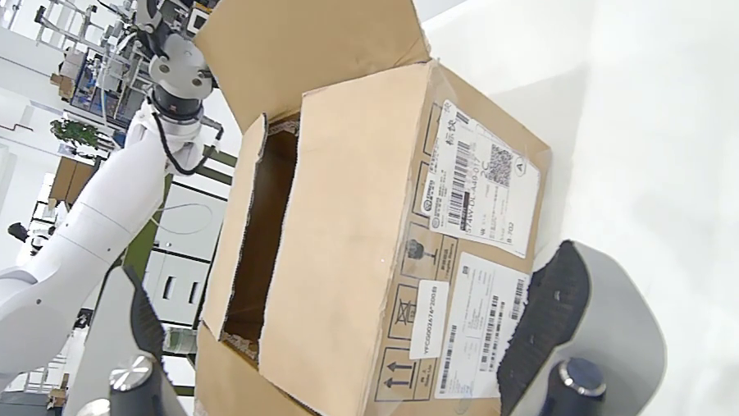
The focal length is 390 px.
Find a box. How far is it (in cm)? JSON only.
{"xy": [371, 271], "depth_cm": 23.7}
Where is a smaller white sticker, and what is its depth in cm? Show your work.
Location: (430, 316)
Edges: (425, 358), (434, 281)
Size in the image = sqrt((434 - 425)**2 + (358 - 281)**2) = 78 px
Physical size ~ 4.9 cm
Depth = focal length * physical size / size in the image = 390 * 4.9 / 78 = 24.5 cm
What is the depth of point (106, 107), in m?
5.07
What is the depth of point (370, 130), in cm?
26.1
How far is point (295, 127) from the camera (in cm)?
39.1
